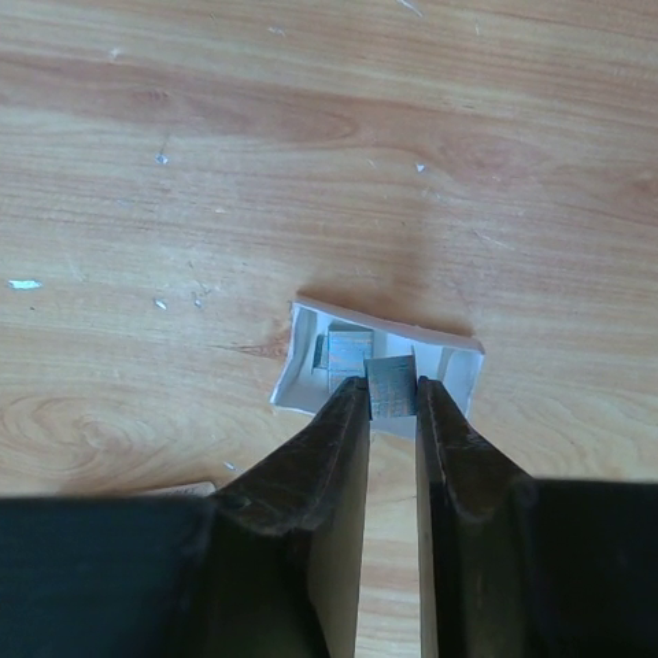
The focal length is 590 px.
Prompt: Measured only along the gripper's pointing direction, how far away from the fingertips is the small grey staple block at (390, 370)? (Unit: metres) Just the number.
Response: 0.010

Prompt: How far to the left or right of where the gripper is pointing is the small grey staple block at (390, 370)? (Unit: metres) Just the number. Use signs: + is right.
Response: 0.006

